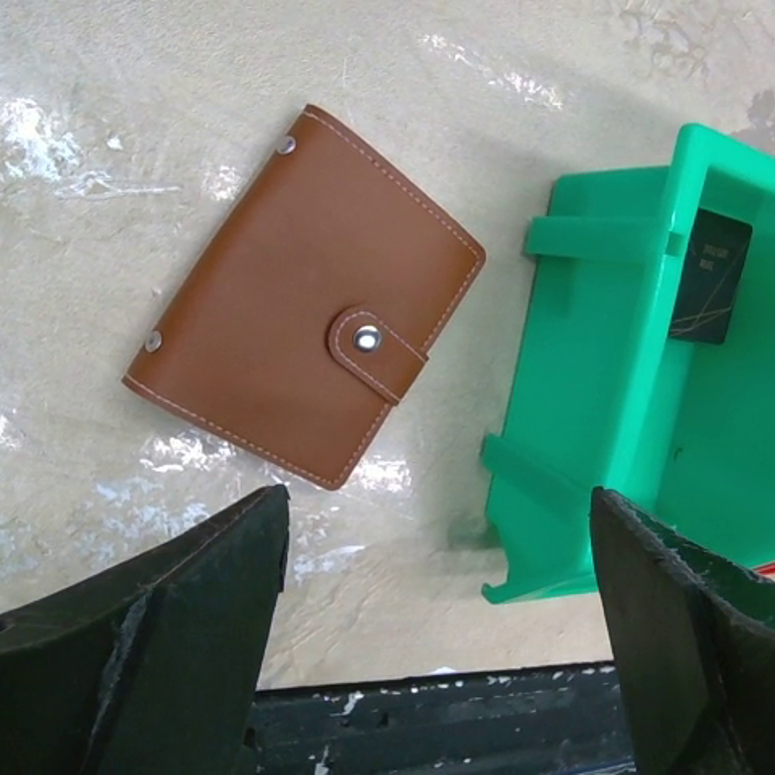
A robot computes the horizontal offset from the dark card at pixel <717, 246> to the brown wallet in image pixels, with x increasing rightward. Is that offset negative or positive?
negative
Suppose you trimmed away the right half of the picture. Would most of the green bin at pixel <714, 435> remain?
no
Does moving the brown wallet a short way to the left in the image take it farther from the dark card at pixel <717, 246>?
yes
